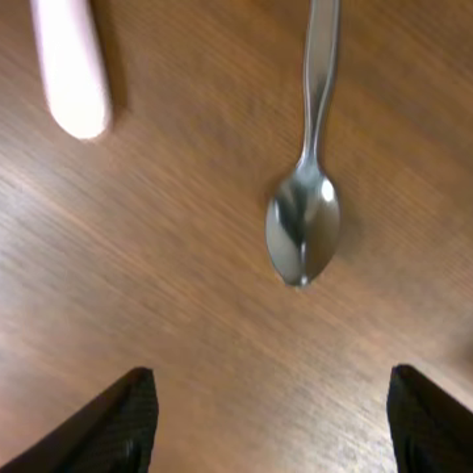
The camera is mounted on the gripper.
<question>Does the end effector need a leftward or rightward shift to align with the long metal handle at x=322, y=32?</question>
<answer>Right</answer>
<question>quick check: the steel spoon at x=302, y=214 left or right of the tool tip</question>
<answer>Right</answer>
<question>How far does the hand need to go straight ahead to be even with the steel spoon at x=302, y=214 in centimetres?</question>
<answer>7.3 centimetres</answer>
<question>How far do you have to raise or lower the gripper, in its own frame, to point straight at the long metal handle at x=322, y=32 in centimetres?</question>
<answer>7.1 centimetres up</answer>
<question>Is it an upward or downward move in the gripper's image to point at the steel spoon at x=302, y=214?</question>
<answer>Up</answer>
